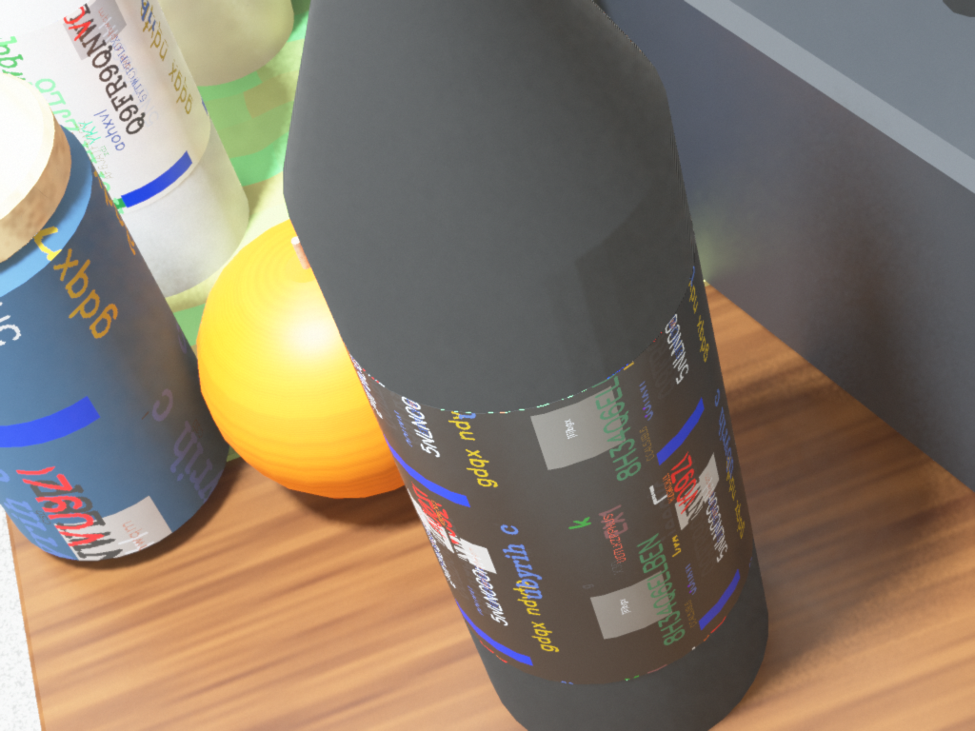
lens-to-point (x=92, y=196) distance ... 48.8 centimeters
further back: point (x=388, y=142) or point (x=385, y=447) ... Point (x=385, y=447)
farther target (point (x=215, y=701), point (x=853, y=85)) ... Point (x=215, y=701)
depth of point (x=274, y=554) ... 55.6 centimeters
point (x=179, y=524) camera range ... 55.8 centimeters
